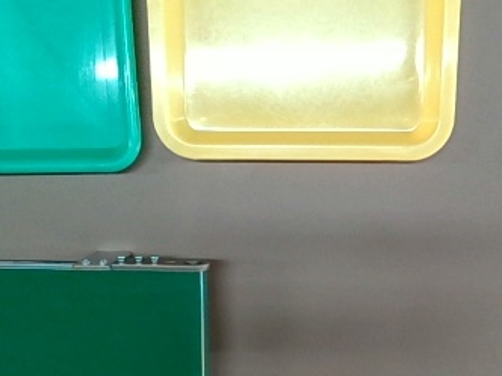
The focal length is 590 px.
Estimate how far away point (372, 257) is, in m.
0.57
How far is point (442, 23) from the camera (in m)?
0.51
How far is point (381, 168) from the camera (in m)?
0.55
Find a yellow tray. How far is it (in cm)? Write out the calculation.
Location: (303, 14)
Endpoints: (150, 30), (457, 30)
Apparent span = 457 - 150 = 307 px
Actual span ~ 26.2 cm
Depth = focal length * actual span / apparent span = 590 * 26.2 / 307 = 50.4 cm
